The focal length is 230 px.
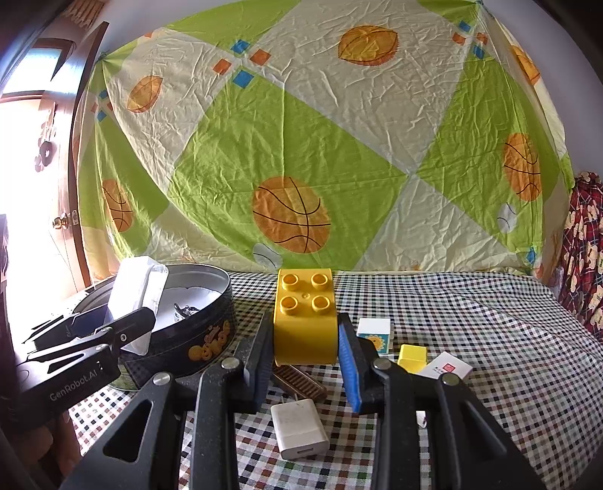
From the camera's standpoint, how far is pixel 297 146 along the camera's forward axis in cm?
40.1

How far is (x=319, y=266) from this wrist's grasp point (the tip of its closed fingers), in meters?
0.367

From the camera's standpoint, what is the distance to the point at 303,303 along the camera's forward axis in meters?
0.116

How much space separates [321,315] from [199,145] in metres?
0.472

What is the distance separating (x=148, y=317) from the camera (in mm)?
140

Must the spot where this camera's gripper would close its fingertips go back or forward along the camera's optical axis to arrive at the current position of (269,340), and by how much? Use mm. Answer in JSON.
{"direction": "back", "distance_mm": 29}

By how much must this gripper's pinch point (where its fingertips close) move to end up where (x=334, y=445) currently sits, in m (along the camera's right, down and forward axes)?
(0.023, 0.111, 0.010)

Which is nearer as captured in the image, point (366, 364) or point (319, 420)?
point (366, 364)

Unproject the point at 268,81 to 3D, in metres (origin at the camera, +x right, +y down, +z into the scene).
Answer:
(-0.071, -0.358, 0.362)

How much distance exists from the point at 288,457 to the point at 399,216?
0.425 metres

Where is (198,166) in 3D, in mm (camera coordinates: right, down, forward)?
(-232, -202, 438)

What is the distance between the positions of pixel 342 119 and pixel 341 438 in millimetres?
470

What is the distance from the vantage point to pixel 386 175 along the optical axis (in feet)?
1.306

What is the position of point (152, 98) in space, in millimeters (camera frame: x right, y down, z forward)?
(-389, -412, 389)

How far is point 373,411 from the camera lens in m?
0.064

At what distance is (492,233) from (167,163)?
0.753 metres

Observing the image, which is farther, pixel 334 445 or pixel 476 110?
pixel 476 110

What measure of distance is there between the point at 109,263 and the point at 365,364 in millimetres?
859

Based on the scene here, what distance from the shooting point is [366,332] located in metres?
0.246

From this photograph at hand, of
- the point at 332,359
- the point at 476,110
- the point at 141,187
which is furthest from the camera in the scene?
the point at 141,187

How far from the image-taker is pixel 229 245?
512mm

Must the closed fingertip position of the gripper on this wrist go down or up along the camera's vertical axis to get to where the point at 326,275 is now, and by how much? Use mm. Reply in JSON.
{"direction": "up", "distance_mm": 28}

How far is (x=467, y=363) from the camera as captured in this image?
7.92 inches

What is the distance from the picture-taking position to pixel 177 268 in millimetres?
404

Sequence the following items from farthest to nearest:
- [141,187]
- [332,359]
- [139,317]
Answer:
[141,187]
[139,317]
[332,359]

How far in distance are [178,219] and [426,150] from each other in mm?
574
